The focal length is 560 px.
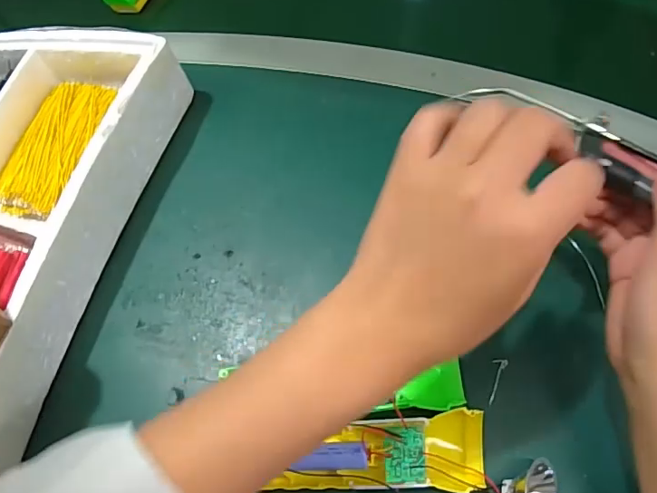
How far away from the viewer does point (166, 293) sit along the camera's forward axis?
0.417m

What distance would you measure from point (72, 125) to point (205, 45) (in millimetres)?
144

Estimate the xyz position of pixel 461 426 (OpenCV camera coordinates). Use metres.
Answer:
(0.089, 0.113, 0.342)

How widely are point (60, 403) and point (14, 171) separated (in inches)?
8.53

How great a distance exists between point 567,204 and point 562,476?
21.7cm

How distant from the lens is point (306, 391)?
21.9cm

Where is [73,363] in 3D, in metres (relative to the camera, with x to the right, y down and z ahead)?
(-0.202, 0.089, 0.401)

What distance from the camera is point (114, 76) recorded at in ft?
1.535

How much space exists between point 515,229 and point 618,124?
9.73 inches

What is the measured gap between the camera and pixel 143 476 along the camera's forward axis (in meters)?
0.209

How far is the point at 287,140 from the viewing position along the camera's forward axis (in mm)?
450

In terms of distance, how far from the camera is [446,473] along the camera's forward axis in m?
0.317

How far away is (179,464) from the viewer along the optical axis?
0.698ft

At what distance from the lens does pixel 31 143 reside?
449mm

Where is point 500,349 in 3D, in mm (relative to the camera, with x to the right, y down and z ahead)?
(120, 66, 367)

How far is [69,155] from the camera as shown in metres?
0.435
